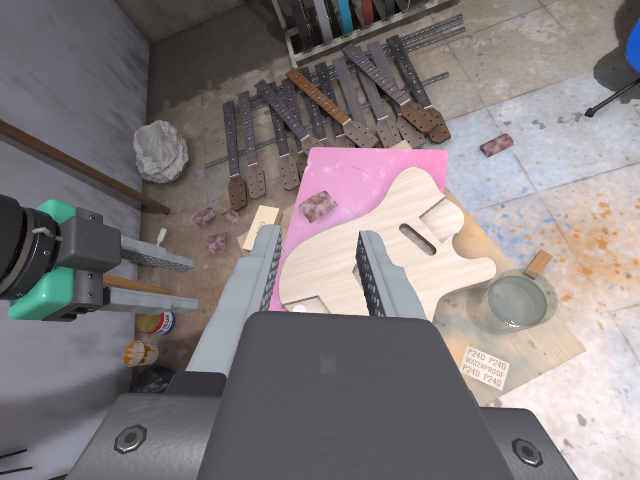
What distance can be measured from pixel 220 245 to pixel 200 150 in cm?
56.4

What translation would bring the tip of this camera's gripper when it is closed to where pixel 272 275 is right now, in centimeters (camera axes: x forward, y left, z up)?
(-4.1, 1.9, -1.4)

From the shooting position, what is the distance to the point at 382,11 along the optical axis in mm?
1377

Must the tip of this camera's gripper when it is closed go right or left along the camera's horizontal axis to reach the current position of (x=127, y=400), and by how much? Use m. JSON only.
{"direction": "left", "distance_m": 0.035}

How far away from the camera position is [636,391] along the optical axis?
0.778 metres

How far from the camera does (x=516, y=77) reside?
1.205 meters

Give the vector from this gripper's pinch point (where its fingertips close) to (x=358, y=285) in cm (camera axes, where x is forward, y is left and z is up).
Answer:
(47.6, -8.0, -9.4)

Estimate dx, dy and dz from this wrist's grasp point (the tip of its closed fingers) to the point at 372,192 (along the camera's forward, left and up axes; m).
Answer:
(0.596, -0.130, 0.118)

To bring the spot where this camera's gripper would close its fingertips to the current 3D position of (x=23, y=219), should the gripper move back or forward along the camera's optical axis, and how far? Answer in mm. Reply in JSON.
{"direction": "forward", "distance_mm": 31}

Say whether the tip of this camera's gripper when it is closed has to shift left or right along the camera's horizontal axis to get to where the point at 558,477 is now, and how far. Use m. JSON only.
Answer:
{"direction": "right", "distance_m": 0.039}

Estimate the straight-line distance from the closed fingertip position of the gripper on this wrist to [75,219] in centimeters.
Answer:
17.9

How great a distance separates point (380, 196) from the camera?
755 millimetres

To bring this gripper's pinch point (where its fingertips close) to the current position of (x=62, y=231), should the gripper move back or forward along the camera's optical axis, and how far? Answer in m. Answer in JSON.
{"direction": "forward", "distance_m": 0.048}

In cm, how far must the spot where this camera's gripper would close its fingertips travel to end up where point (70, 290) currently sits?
18.2

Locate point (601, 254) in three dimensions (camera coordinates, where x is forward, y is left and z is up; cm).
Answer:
(90.9, -82.4, -4.2)

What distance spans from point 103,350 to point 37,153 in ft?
2.327

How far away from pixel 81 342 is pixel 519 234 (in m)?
1.455

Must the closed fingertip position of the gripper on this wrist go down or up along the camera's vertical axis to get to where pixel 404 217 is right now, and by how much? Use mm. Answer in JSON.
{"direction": "up", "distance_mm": 50}

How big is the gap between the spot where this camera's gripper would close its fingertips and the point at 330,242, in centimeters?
52.9

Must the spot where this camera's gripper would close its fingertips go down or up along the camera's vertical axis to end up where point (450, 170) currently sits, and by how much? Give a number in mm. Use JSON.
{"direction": "up", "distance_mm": 254}
